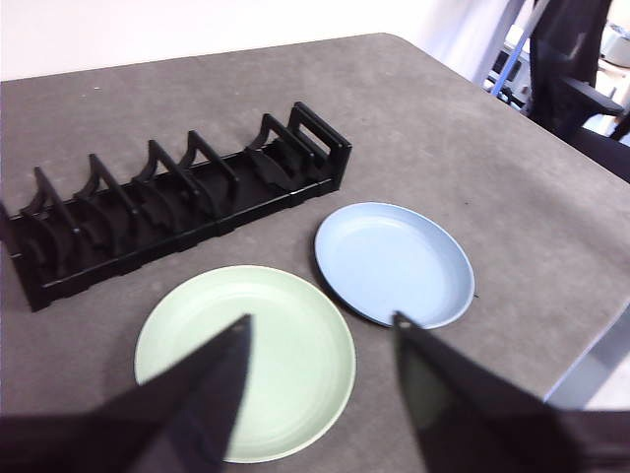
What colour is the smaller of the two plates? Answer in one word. Blue
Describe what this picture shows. Two round plates lie on a grey-brown table in front of a slotted black rack, with blurry dark gripper fingers at the bottom of the view.
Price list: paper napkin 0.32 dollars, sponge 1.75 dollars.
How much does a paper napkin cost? A paper napkin costs 0.32 dollars.
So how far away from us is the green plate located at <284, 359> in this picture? 44.1 cm
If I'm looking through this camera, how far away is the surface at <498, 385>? 8.8 cm
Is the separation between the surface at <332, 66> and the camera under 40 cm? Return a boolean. false
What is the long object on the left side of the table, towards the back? A black dish rack
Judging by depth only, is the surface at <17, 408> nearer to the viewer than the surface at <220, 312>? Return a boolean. true
